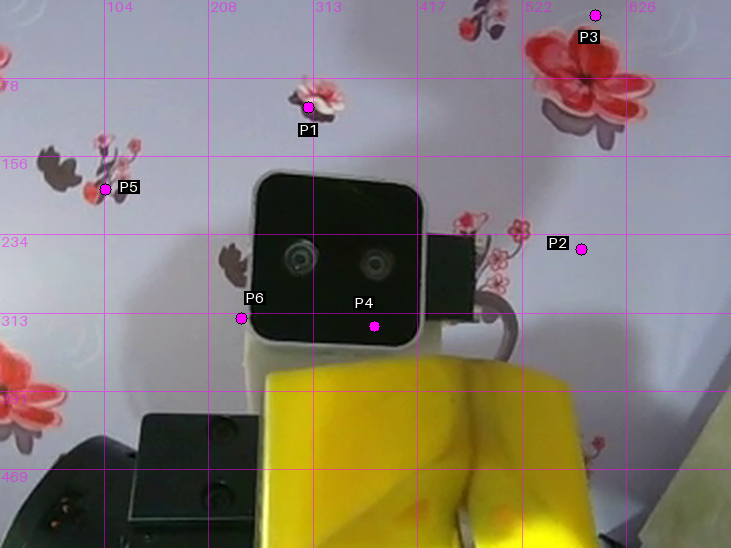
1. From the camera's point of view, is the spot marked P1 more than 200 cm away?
Nope.
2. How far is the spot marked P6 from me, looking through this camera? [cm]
72.1 cm.
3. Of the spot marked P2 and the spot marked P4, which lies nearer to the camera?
The spot marked P4.
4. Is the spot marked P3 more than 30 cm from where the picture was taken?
Yep.
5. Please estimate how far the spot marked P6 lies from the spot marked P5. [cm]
16.4 cm.
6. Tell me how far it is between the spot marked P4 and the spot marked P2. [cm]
52.6 cm.
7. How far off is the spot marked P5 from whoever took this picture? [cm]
72.9 cm.
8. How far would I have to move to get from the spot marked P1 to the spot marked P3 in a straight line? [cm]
26.0 cm.
